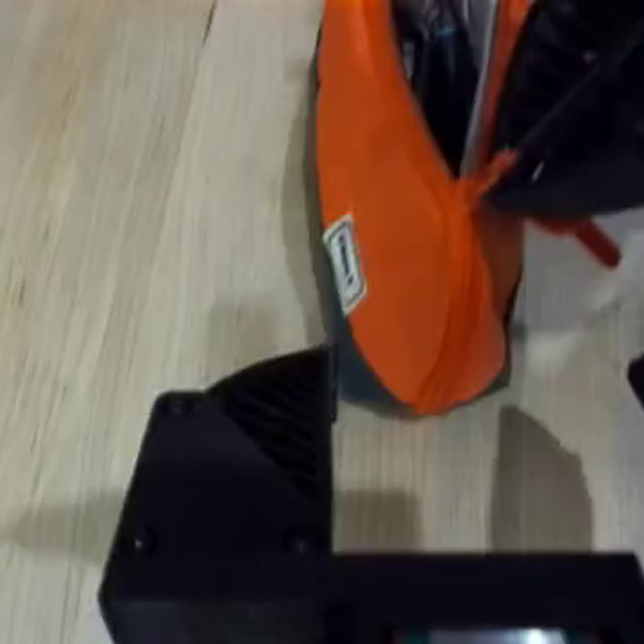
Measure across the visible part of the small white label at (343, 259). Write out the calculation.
Real size ≈ 3.4 cm
Edges: (336, 223), (354, 308)
Apparent size = sqrt((354 - 336)^2 + (308 - 223)^2) = 87 px
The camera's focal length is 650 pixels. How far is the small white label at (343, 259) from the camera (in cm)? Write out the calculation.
Distance = focal length * real size / apparent size = 650 * 3.4 / 87 = 25.4 cm
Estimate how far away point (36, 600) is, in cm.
26.3
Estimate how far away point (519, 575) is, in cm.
10.5
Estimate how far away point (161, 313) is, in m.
0.305
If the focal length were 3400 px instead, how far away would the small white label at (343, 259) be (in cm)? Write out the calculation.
Distance = focal length * real size / apparent size = 3400 * 3.4 / 87 = 132.9 cm
